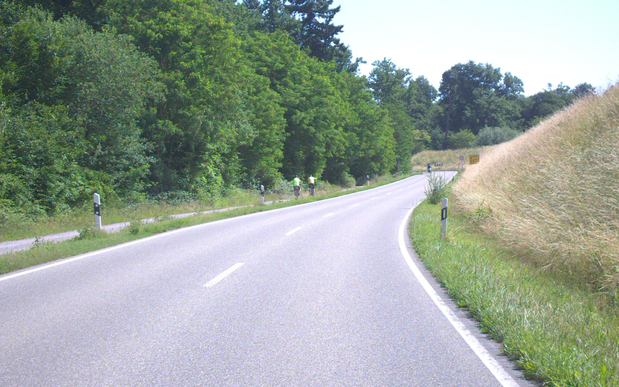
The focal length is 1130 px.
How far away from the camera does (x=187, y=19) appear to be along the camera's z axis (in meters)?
56.1

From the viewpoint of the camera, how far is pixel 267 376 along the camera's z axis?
856cm

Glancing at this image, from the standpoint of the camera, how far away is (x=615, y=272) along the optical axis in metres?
14.3

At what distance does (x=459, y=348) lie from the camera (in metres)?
9.95

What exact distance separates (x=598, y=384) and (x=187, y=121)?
5565 centimetres

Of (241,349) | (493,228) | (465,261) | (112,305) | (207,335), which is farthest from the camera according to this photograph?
(493,228)

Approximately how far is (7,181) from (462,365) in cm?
3397

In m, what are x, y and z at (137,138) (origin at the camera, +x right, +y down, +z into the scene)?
(-7.90, -2.50, 51.54)

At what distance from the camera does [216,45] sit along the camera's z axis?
58469mm

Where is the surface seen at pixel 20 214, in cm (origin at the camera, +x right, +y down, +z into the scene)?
(-909, 64, 3543)

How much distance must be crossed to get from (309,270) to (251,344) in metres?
7.58

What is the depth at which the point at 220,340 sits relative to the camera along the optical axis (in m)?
10.4

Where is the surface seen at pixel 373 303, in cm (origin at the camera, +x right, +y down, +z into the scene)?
(76, 130, 1336)

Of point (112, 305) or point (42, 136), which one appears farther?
point (42, 136)

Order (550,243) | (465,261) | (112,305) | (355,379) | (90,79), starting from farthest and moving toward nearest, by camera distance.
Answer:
(90,79)
(550,243)
(465,261)
(112,305)
(355,379)

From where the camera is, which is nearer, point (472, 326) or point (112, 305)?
point (472, 326)

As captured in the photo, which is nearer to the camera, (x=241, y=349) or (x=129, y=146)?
(x=241, y=349)

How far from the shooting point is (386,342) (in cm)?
1024

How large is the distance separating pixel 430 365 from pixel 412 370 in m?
0.27

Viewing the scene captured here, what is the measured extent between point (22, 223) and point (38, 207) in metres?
5.09

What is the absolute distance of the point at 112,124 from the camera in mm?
50447

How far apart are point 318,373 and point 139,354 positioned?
5.67 ft

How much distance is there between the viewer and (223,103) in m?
57.7
